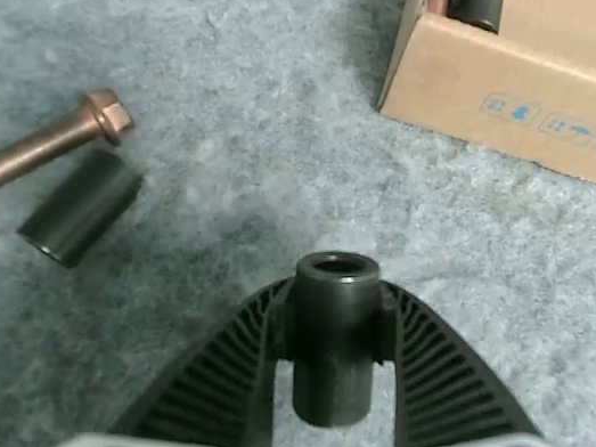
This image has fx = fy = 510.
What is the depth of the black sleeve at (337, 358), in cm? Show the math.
Physical span ≈ 4.0 cm
Edge pixels: (337, 251), (337, 427)
Span in the image = 427 - 251 = 176 px
Distance = focal length * physical span / span in the image = 510 * 4.0 / 176 = 11.6 cm
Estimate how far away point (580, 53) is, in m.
0.24
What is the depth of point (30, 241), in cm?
14.8
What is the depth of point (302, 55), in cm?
20.8
